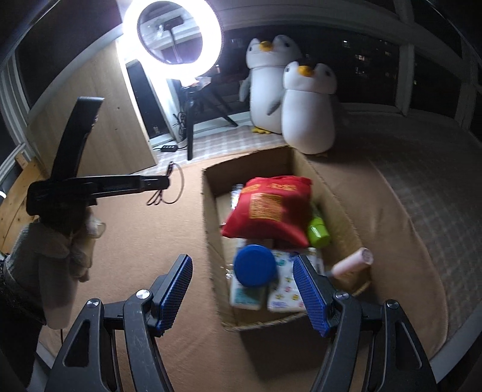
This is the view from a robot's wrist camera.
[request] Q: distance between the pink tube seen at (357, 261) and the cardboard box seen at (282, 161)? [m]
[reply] Around 0.229 m, point to point.
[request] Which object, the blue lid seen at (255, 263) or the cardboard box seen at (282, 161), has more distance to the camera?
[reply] That would be the cardboard box.
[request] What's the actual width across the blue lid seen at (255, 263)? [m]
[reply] roughly 0.046 m
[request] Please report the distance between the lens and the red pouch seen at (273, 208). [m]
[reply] Its depth is about 0.215 m.
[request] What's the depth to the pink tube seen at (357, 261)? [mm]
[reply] 154 mm or so.
